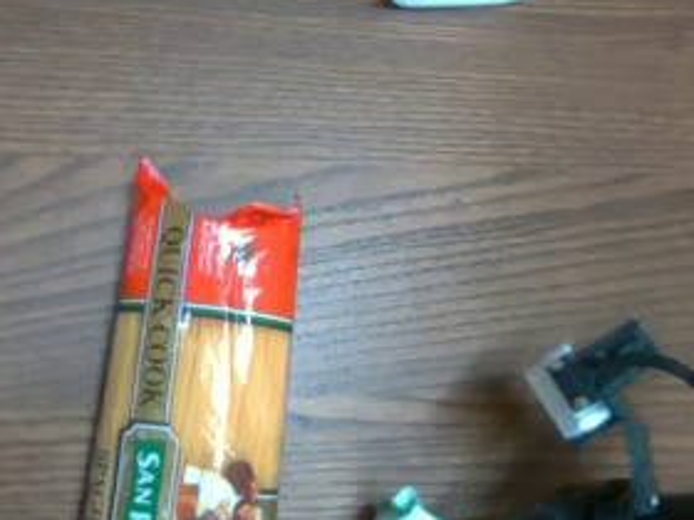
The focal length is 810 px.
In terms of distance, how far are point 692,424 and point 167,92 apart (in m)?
0.335

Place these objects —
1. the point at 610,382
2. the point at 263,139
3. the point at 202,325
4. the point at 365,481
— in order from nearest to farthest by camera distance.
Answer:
1. the point at 610,382
2. the point at 202,325
3. the point at 365,481
4. the point at 263,139

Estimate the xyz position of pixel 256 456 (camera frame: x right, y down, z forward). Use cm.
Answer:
(-4.0, 8.7, 35.1)

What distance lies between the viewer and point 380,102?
0.438 metres

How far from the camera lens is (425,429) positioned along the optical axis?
0.404m

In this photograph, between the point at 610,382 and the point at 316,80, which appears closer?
the point at 610,382

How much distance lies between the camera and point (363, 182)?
1.395 ft

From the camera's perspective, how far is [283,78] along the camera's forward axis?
428 millimetres

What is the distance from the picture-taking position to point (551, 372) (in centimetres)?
33.3

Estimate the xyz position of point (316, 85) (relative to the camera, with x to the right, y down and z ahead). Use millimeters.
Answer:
(-16, -91, 431)

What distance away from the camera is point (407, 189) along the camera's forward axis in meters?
0.431

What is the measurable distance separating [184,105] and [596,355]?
23.3 cm

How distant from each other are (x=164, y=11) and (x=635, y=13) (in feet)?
0.911

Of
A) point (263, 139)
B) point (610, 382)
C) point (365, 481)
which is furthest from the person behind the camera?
point (263, 139)

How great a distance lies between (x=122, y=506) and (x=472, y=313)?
0.199 metres

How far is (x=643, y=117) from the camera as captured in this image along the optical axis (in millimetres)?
477

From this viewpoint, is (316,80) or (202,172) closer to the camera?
(202,172)

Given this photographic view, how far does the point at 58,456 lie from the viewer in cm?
36.0

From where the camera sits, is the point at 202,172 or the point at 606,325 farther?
the point at 606,325

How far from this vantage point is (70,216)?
386mm

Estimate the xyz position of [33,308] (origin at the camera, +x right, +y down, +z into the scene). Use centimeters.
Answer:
(-14.4, 2.3, 37.2)

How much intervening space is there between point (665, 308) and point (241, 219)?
9.70 inches

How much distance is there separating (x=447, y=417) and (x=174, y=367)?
14.3cm
